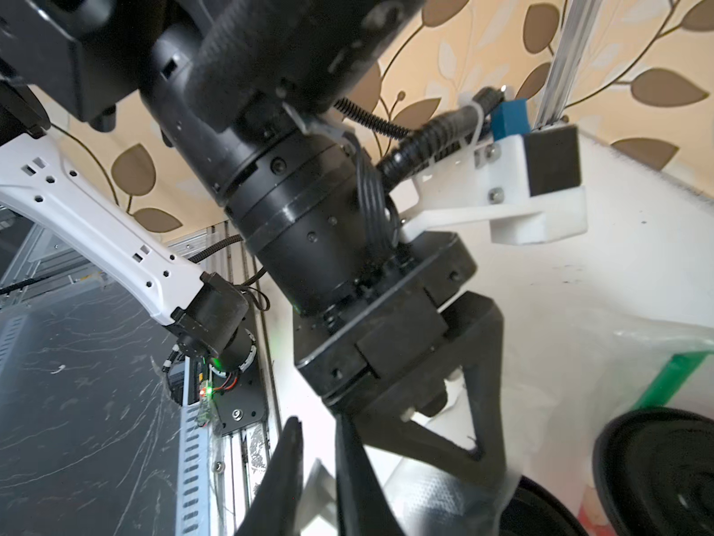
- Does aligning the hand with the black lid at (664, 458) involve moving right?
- yes
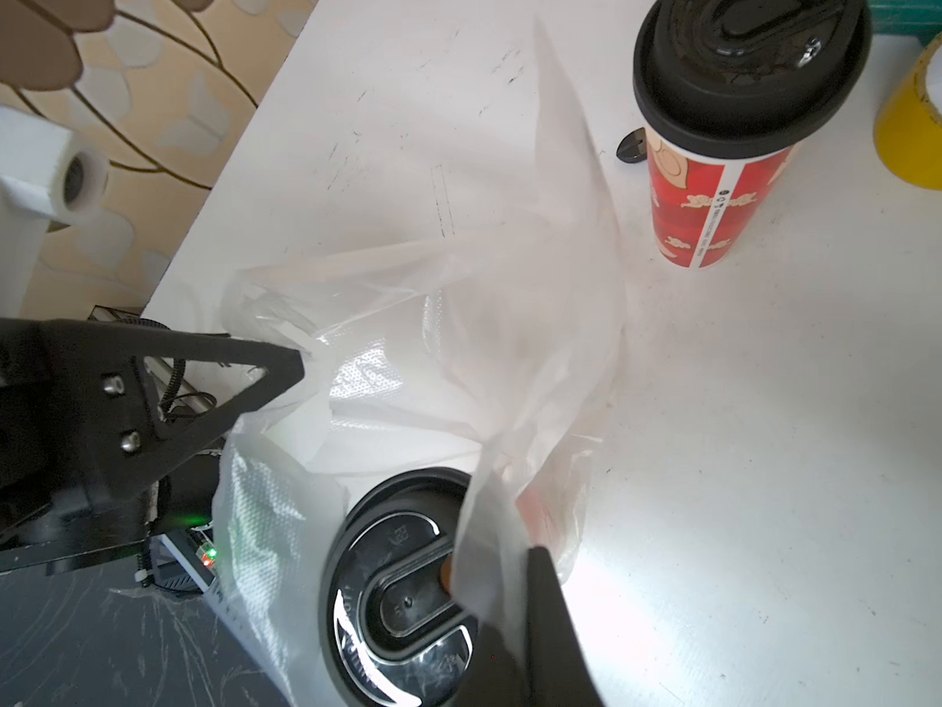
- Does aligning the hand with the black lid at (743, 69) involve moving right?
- yes
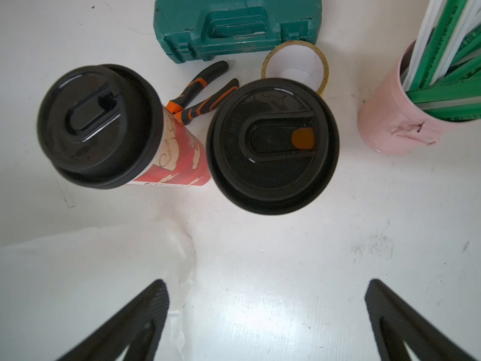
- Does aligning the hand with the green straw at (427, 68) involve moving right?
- yes
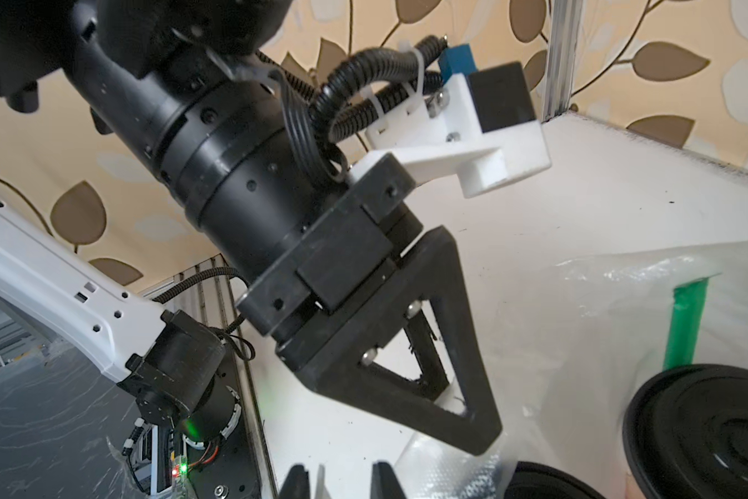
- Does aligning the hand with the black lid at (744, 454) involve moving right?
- yes
